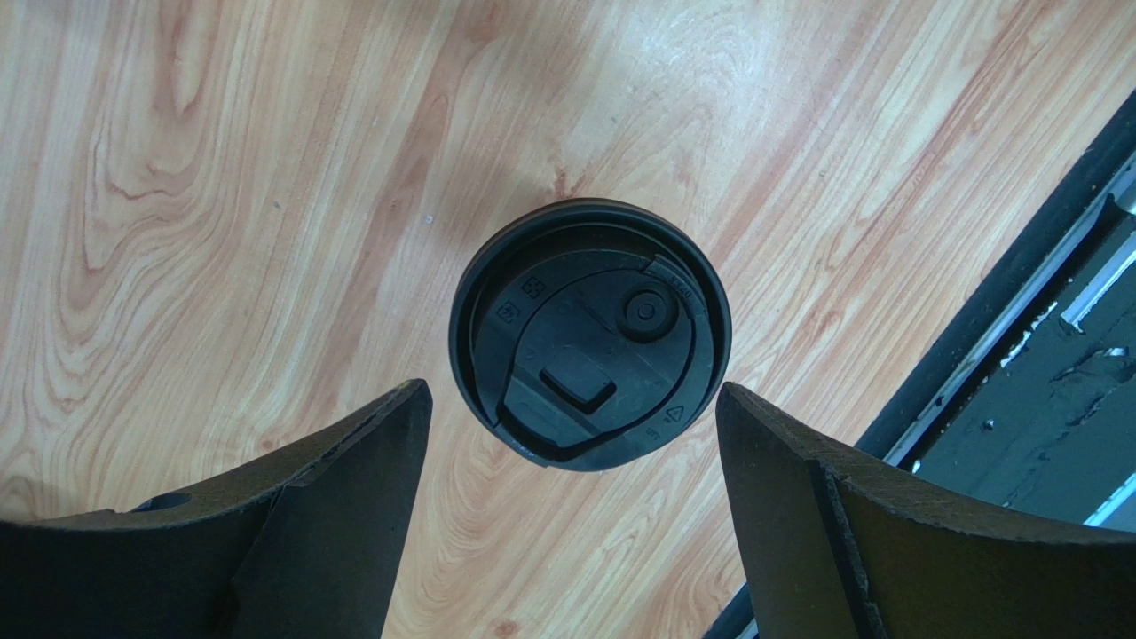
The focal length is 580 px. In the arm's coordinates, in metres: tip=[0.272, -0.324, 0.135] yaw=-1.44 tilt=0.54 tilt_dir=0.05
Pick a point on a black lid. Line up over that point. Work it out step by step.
Black lid: at (589, 320)
Going straight down, the gripper lands at: (570, 365)
Error right in the picture ~ 0.005 m
Error up in the picture ~ 0.013 m
Picture right, in the arm's axes = (cos(yaw), sin(yaw)) = (cos(-1.44), sin(-1.44)) = (0.130, -0.991)
Picture up, in the arm's axes = (-sin(yaw), cos(yaw)) = (0.991, 0.130)
Move = error right * picture right + error up * picture up = 0.005 * (0.130, -0.991) + 0.013 * (0.991, 0.130) = (0.014, -0.003) m
Target = tip + move = (0.272, -0.324) + (0.014, -0.003) = (0.286, -0.327) m
Distance to move = sqrt(0.014**2 + (-0.003)**2) = 0.014 m
Lined up already (within 0.02 m)? 0.014 < 0.02, so yes
